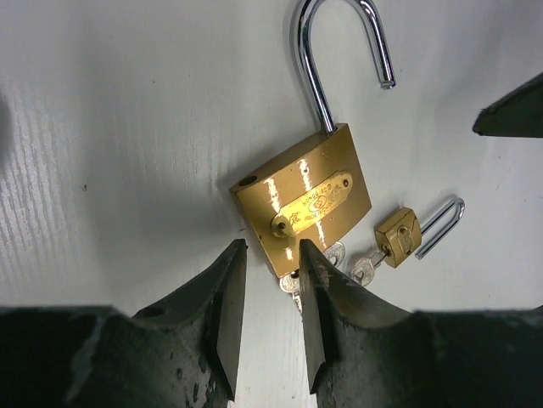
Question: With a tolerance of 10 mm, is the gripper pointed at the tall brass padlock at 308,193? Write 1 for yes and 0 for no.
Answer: 0

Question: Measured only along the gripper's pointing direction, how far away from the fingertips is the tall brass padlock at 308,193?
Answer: 20 mm

